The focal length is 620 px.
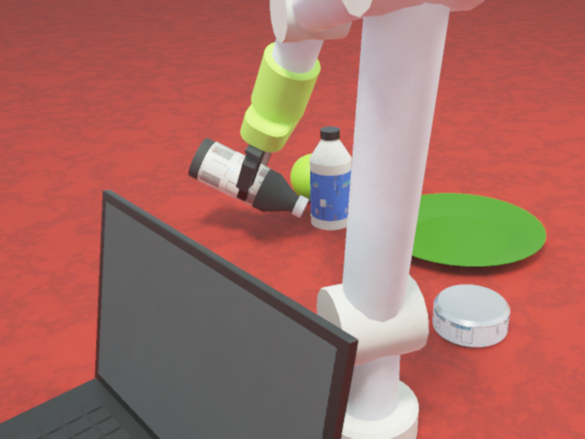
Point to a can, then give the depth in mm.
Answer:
[471,315], 676 mm

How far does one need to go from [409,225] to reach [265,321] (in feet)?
0.405

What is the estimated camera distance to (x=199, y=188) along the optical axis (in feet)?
3.704

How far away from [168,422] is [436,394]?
261mm

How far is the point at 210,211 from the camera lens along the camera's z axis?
1.038 meters

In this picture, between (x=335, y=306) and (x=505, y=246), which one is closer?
(x=335, y=306)

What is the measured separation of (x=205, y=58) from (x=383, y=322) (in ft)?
6.163

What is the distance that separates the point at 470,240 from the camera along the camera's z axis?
90.3 cm

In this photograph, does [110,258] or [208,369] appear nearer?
[208,369]

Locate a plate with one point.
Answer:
(474,230)

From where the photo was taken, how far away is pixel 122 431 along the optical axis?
577 millimetres

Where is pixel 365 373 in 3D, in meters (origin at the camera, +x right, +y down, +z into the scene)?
(0.061, 0.129, 0.519)

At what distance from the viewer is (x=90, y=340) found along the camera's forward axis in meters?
0.727

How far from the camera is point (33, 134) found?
4.776 feet

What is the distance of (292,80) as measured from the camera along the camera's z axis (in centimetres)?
72.6

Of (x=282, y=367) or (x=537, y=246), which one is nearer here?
(x=282, y=367)

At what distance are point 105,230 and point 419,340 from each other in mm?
305

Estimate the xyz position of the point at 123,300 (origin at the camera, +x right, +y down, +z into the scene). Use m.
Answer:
(-0.154, 0.074, 0.581)

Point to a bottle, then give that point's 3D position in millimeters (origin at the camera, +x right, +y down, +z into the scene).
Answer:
(224, 176), at (-96, -61, 890)

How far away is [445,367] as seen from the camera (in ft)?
2.145
